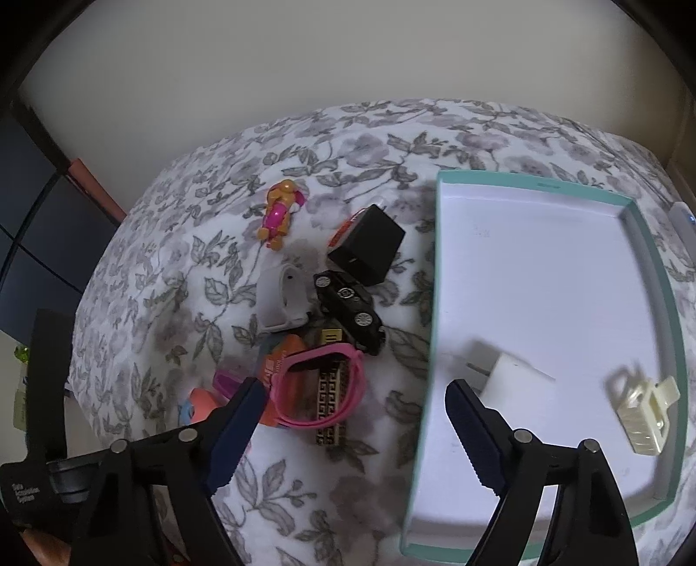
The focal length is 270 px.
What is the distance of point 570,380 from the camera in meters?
0.135

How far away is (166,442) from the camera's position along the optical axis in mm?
63

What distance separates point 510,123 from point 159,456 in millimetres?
475

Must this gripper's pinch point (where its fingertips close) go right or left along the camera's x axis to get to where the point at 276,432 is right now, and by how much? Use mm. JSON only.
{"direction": "left", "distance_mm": 59}

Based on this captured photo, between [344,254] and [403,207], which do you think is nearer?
[344,254]

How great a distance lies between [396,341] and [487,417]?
11.2 cm

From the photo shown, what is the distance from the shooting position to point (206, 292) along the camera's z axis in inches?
10.56

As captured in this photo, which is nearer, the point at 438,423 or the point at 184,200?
the point at 438,423

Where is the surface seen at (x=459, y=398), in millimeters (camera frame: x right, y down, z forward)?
(42, 36, 97)

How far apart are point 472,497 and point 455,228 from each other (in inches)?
8.23

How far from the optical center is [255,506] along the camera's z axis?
15.5 cm

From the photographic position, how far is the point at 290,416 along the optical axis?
17.0 centimetres

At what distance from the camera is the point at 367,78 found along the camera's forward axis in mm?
349

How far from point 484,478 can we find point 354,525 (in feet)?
0.398

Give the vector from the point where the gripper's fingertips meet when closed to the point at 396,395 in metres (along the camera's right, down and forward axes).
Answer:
(0.028, 0.024, 0.043)

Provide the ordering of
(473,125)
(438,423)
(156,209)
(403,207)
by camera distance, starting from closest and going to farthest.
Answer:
(438,423), (403,207), (473,125), (156,209)

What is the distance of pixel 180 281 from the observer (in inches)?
11.51

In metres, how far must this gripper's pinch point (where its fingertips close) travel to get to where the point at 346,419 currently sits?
0.061

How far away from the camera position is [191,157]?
1.768 feet

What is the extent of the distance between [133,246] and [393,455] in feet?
1.962

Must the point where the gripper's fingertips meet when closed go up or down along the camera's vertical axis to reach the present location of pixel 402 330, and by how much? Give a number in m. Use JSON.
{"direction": "up", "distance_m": 0.020}

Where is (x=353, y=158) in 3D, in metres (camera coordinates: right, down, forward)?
(0.000, -0.188, 0.302)

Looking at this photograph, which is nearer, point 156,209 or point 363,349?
point 363,349

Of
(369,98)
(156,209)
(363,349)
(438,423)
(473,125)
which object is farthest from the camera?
(156,209)

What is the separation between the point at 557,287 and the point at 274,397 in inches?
8.75

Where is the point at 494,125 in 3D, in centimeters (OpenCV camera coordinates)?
(20.0, -25.6, 27.4)

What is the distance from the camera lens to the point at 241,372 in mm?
212
